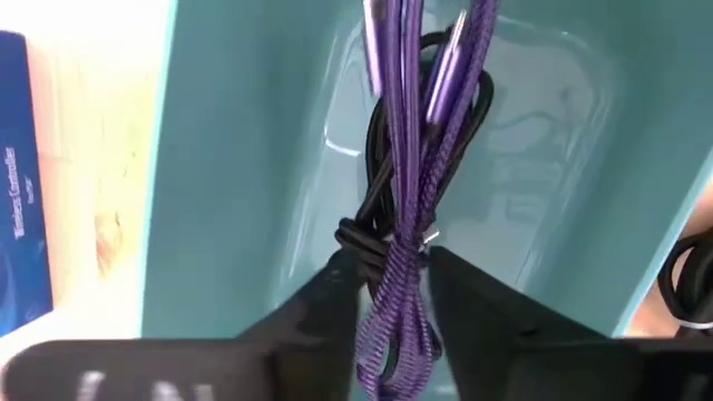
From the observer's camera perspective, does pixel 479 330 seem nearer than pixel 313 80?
Yes

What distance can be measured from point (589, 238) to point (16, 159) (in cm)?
29.3

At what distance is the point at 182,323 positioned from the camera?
0.437 ft

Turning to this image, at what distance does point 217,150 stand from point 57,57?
5.97 inches

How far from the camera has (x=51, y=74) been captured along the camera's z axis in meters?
0.20

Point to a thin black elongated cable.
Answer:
[373,201]

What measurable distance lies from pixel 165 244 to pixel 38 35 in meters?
0.17

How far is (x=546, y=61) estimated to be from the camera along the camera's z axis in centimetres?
14.2

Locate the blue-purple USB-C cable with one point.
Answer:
(419, 167)

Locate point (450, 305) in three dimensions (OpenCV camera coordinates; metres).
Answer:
(0.021, 0.024, 0.084)

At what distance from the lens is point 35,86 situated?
203mm

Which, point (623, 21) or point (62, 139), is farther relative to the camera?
point (62, 139)

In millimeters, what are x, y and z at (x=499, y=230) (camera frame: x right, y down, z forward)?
(64, 12, 165)

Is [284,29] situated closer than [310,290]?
No

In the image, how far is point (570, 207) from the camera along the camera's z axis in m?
0.15

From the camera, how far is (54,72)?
19.9 centimetres

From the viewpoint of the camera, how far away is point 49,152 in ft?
0.70

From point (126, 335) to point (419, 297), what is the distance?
0.732 feet

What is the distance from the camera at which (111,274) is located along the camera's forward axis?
228mm
